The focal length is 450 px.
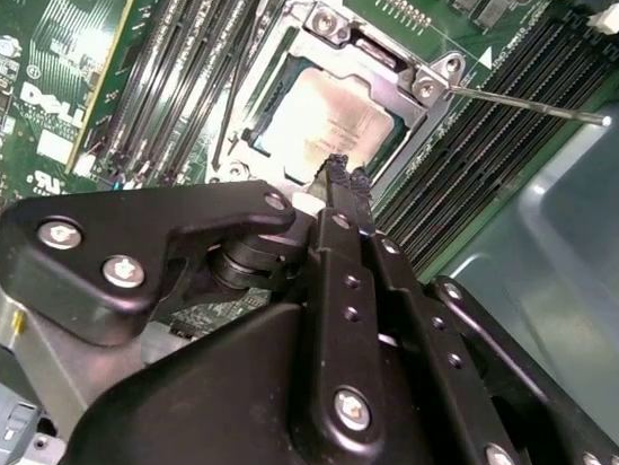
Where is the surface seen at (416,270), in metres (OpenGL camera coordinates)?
(0.053, -0.019, -0.225)

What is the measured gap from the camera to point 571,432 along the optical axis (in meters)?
0.084

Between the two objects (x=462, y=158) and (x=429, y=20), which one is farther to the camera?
(x=462, y=158)

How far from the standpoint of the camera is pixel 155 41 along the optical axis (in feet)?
0.528

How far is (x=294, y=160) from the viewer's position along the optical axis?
0.185 m

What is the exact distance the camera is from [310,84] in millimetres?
168

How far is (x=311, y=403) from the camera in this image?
0.204ft

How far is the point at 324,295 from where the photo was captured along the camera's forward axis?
8.5 cm

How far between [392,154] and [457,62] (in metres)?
0.042

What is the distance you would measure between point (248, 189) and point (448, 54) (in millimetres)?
105

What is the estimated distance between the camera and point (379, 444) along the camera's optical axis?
6.1 centimetres

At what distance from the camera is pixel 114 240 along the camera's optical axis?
0.075 metres

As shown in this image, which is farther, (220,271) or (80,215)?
(220,271)

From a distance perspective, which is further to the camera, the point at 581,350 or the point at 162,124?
the point at 162,124

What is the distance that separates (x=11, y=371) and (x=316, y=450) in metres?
0.056

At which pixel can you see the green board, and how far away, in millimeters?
[9, 32], 162 millimeters

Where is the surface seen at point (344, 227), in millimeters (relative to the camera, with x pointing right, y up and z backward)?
(9, 1, -118)

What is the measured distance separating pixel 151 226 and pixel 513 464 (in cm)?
7.1
